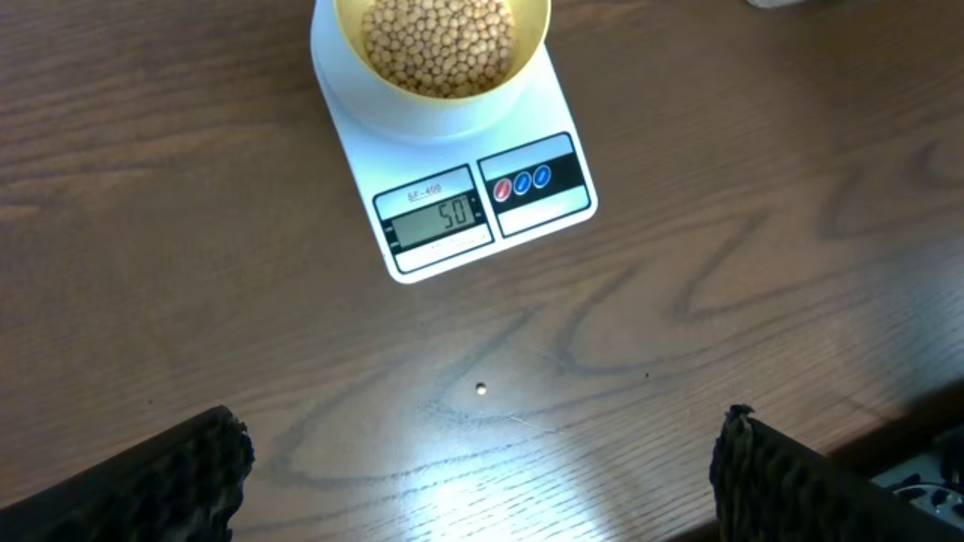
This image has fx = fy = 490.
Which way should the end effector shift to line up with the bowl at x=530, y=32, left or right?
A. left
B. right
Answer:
B.
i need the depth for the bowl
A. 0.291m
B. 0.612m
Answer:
A.
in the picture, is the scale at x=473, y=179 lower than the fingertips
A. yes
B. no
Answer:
B.
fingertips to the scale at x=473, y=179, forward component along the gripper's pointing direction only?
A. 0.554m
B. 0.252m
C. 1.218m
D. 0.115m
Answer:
B.
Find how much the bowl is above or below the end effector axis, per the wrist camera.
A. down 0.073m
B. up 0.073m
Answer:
B.
